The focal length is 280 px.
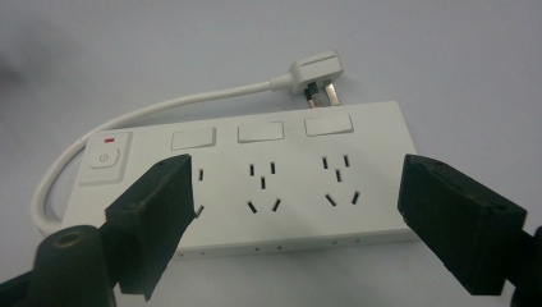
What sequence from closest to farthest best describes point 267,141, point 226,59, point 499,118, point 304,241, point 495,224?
point 495,224
point 304,241
point 267,141
point 499,118
point 226,59

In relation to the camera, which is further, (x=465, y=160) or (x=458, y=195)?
(x=465, y=160)

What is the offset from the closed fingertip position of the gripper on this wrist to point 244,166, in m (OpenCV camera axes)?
(-0.024, 0.002, 0.056)

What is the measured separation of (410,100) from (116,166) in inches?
8.39

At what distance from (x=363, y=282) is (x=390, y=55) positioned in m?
0.183

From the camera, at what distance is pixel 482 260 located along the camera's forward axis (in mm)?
66

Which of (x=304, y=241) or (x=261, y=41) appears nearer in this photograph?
(x=304, y=241)

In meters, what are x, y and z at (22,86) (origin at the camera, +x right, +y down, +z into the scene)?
(-0.234, -0.063, 0.260)

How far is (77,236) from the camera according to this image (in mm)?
60

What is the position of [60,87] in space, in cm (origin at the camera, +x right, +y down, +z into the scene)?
(-19.4, -6.0, 25.4)

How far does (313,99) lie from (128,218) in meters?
0.159

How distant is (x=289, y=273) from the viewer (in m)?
0.160

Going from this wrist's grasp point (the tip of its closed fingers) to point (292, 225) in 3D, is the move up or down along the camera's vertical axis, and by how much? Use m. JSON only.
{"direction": "down", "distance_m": 0.032}

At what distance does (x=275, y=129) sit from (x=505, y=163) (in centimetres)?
15.2

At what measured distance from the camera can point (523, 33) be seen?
9.24 inches

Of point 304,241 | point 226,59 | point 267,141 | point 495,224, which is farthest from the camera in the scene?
point 226,59

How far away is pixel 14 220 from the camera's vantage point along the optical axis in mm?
192

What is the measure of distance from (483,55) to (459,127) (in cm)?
8.1

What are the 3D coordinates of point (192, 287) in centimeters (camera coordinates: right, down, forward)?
(-4.5, 7.8, 16.1)

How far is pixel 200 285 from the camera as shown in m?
0.160

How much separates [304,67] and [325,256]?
0.405 ft

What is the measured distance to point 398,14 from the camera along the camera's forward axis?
262 millimetres

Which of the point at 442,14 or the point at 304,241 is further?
the point at 442,14

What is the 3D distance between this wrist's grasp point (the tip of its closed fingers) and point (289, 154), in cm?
5.8

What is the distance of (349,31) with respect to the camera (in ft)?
0.841

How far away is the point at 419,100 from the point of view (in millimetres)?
211

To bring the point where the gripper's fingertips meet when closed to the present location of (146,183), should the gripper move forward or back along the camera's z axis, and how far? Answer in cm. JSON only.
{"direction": "back", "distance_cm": 3.5}
